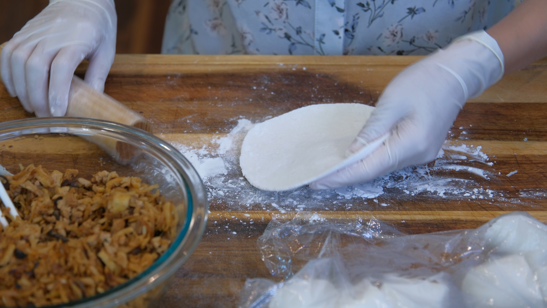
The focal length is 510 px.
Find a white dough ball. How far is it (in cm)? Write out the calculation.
Location: (502, 284)
Endpoints: (461, 284), (539, 285)
Size in pixels = √((539 - 461)² + (285 - 284)²) = 78 px
Actual size ≈ 4.9 cm
Distance = focal length × actual size / size in pixels = 510 × 4.9 / 78 = 32.0 cm
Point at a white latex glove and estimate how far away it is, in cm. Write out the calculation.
Location: (421, 108)
Endpoints: (313, 188), (493, 39)
Size in pixels = √((493 - 313)² + (188 - 39)²) = 234 px
Actual size ≈ 19.1 cm
Distance = focal length × actual size / size in pixels = 510 × 19.1 / 234 = 41.6 cm
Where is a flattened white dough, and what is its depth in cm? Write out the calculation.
Location: (301, 145)
Endpoints: (243, 172), (373, 109)
Size in pixels = √((373 - 243)² + (172 - 109)²) = 144 px
Actual size ≈ 12.7 cm
Distance = focal length × actual size / size in pixels = 510 × 12.7 / 144 = 45.0 cm
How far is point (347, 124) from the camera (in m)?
0.465
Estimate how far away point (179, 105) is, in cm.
50.2
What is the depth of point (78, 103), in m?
0.437
